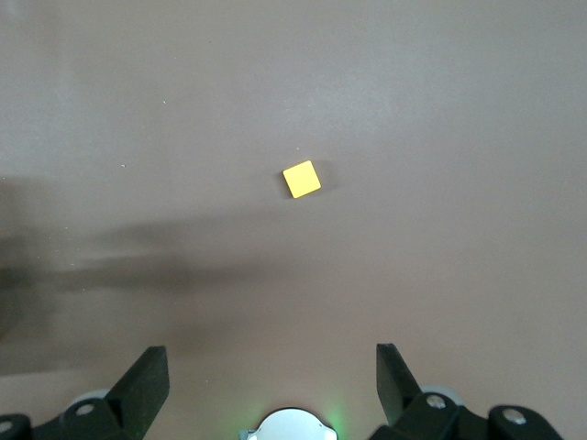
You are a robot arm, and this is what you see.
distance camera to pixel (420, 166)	0.634 m
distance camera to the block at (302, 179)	0.607 m
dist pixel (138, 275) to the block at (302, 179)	0.366 m
